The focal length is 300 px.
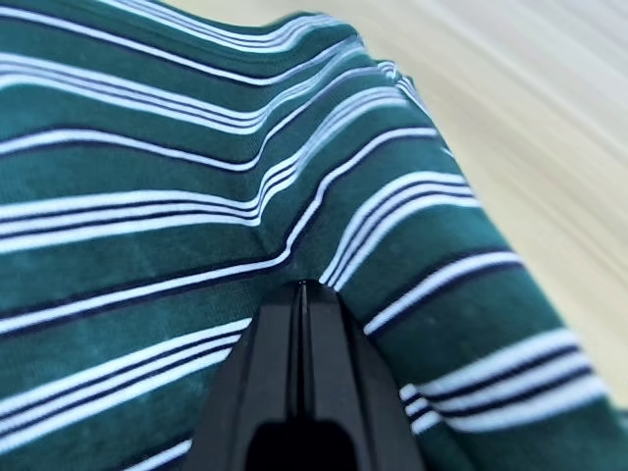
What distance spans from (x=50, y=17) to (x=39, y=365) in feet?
0.469

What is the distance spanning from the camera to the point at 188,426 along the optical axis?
0.279 feet

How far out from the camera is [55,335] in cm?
8.6

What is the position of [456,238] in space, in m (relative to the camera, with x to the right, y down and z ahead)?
(0.037, -0.004, 0.076)

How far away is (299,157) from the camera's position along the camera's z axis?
11.0cm

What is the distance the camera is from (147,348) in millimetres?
89

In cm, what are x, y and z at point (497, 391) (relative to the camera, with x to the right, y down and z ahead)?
(4.1, 3.0, 6.6)

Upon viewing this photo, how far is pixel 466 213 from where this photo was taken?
3.17 inches

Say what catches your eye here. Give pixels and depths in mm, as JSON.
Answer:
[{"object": "T-shirt", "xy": [147, 196], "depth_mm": 109}]

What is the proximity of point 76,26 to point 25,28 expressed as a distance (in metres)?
0.019

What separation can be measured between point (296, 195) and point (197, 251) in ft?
0.130

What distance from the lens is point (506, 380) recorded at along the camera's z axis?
0.216 ft

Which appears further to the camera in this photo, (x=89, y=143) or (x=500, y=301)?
(x=89, y=143)

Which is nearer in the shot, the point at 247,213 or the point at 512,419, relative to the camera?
the point at 512,419

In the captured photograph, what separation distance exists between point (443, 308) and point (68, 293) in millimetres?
107

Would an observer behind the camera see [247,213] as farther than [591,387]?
Yes

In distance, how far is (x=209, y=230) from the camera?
0.359 feet

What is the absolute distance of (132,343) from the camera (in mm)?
89
